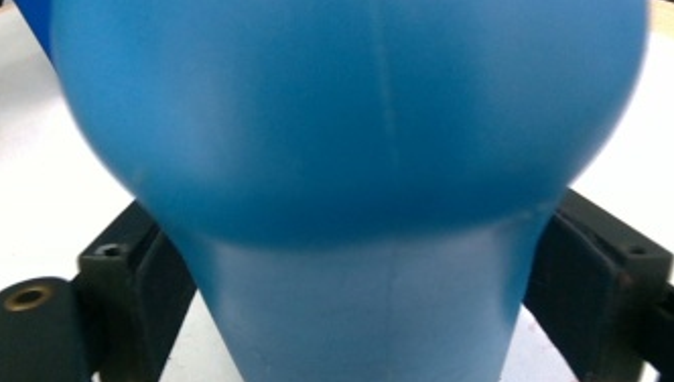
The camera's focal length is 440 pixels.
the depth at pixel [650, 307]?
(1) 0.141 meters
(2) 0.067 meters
(2) 0.067 meters
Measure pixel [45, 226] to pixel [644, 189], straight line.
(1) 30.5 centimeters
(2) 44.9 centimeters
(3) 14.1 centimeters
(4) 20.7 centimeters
(1) 30.5 centimeters
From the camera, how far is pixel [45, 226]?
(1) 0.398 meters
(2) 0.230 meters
(2) 0.230 meters
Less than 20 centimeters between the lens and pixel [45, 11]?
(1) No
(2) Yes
(1) No
